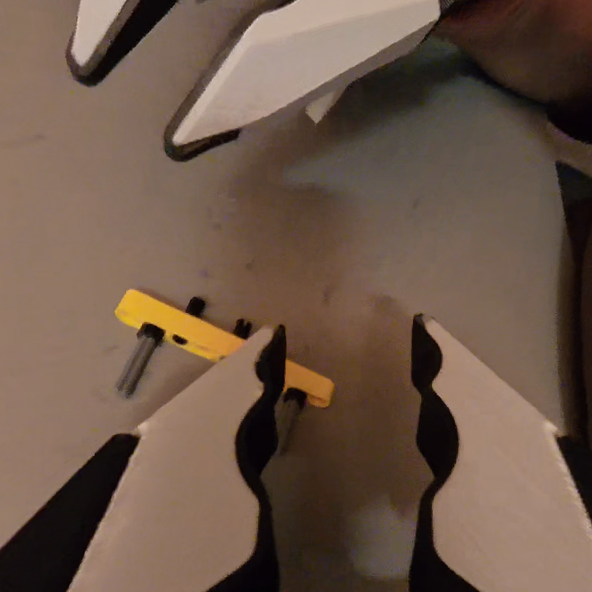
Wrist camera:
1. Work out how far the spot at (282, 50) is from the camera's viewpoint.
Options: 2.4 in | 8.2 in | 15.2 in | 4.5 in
4.5 in
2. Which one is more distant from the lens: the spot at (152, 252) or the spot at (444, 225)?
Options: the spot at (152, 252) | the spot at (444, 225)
the spot at (444, 225)
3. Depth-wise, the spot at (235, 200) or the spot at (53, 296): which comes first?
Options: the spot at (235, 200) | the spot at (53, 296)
the spot at (53, 296)
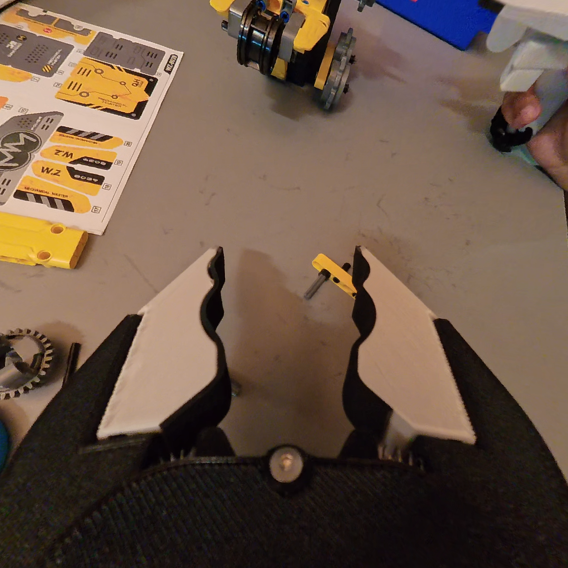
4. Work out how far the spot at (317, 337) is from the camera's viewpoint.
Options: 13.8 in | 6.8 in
6.8 in
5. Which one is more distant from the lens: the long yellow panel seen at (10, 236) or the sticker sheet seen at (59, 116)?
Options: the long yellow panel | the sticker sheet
the sticker sheet
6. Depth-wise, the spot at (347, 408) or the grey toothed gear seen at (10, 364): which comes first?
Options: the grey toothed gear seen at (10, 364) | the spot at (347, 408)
the spot at (347, 408)
